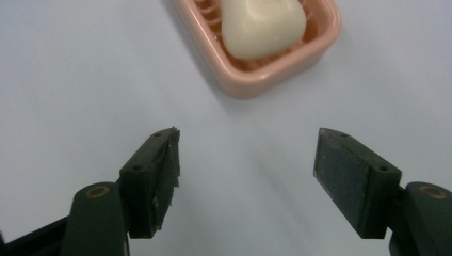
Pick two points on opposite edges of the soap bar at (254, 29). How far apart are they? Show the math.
Actual span ≈ 5.3 cm
Edges: (222, 29), (304, 29)
Span in the image = 304 - 222 = 82 px
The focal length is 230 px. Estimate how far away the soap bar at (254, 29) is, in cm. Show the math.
Depth = focal length × actual span / span in the image = 230 × 5.3 / 82 = 14.9 cm
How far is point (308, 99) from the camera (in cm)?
17.3
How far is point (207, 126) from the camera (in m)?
0.172
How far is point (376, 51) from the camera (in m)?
0.176
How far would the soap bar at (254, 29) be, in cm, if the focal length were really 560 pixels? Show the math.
Depth = focal length × actual span / span in the image = 560 × 5.3 / 82 = 36.2 cm
